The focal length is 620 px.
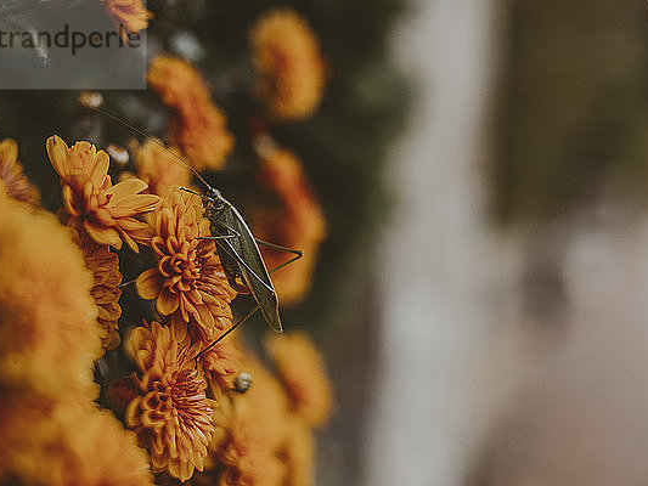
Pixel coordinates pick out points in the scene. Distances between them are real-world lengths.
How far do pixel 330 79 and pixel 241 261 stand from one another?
1.06 ft

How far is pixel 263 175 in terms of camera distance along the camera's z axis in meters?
0.38

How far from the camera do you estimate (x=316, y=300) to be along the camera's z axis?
1.70 ft

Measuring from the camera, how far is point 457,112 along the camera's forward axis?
3.00 feet

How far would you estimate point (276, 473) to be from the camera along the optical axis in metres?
0.27

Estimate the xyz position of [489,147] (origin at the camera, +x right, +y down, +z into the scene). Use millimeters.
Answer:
(296, -171, 1107)

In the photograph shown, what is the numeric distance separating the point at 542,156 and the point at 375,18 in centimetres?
74

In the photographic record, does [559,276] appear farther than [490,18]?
Yes

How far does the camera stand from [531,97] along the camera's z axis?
1178 mm

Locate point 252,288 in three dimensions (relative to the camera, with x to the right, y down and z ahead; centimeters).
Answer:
(-3, 2, 22)

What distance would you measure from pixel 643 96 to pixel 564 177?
250 millimetres

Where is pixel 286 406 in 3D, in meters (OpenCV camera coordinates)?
(-0.02, 0.09, 0.33)

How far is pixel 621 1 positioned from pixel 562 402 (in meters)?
0.82

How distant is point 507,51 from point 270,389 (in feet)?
3.29

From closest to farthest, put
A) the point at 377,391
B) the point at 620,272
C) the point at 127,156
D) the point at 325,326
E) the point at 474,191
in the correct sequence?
the point at 127,156 < the point at 325,326 < the point at 377,391 < the point at 474,191 < the point at 620,272

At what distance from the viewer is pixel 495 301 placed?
1.23 meters

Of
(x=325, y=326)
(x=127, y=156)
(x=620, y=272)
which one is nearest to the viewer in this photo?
(x=127, y=156)

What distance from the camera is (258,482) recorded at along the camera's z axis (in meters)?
0.25

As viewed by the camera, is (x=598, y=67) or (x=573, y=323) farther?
(x=573, y=323)

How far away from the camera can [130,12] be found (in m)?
0.22

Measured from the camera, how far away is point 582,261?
140 centimetres

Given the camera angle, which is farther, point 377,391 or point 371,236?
point 377,391

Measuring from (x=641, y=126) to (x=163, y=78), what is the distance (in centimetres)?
123
